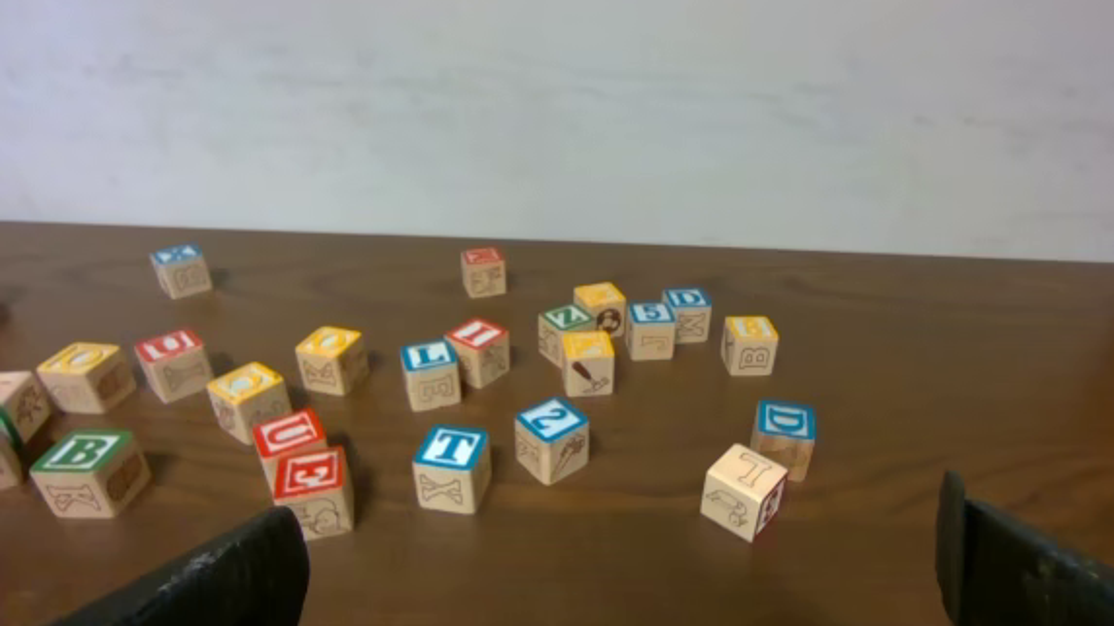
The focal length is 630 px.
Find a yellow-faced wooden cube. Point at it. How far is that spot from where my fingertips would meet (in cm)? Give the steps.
Where the fingertips would meet: at (615, 567), depth ~ 9.5 cm
Yellow-faced wooden cube: at (247, 393), depth ~ 34.4 cm
Forward = object depth - fingertip depth = 34.4 - 9.5 = 24.9 cm
Right of the fingertips ~ -20.2 cm
Down from the fingertips ~ -0.3 cm
Straight-line distance = sqrt(forward**2 + right**2 + down**2) = sqrt(24.9**2 + (-20.2)**2 + (-0.3)**2) = 32.1 cm
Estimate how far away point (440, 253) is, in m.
0.585
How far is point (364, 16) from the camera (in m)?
0.521
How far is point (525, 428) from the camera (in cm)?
33.3
